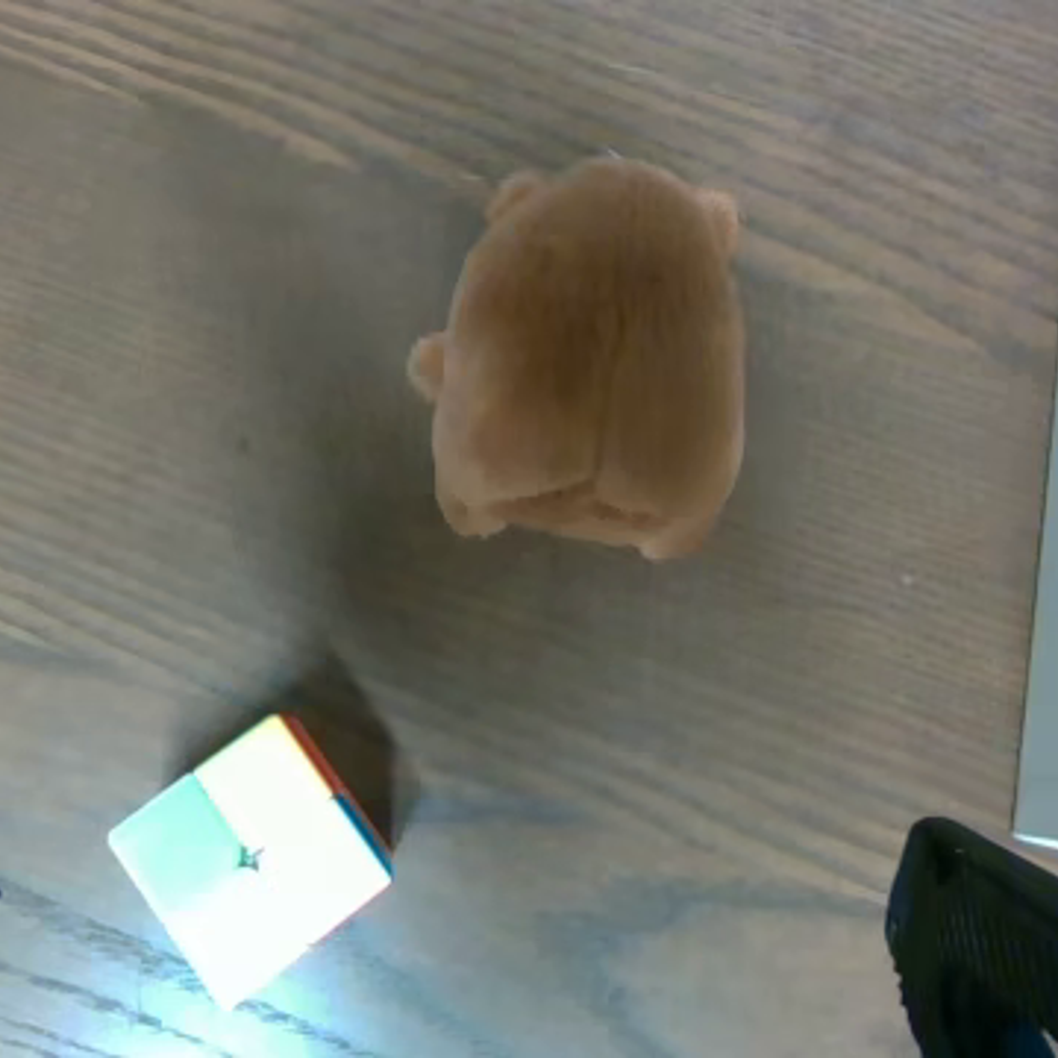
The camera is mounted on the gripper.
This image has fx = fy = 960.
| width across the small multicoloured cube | 50 mm |
